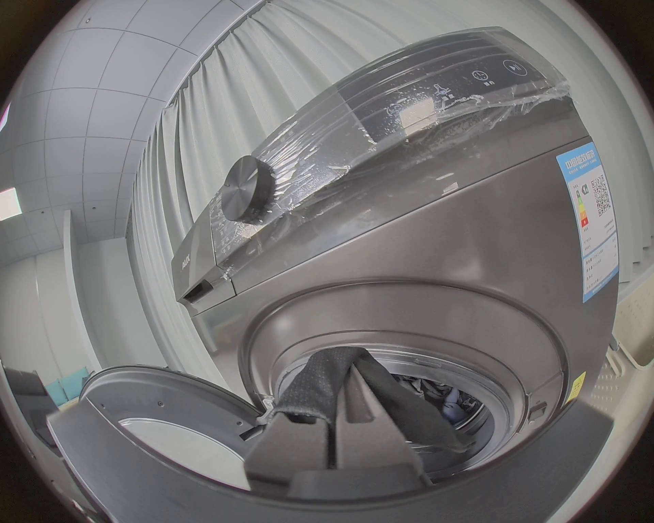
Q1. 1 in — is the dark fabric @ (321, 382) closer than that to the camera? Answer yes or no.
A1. no

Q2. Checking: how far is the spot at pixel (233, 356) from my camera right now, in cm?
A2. Roughly 24.0 cm from the viewpoint.

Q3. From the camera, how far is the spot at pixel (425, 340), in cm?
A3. Approximately 12.4 cm.

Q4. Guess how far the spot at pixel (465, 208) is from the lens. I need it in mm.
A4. Around 87 mm.

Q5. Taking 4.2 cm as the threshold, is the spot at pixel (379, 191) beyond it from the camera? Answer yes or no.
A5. yes

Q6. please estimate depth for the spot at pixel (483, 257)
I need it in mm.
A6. It's 88 mm away.

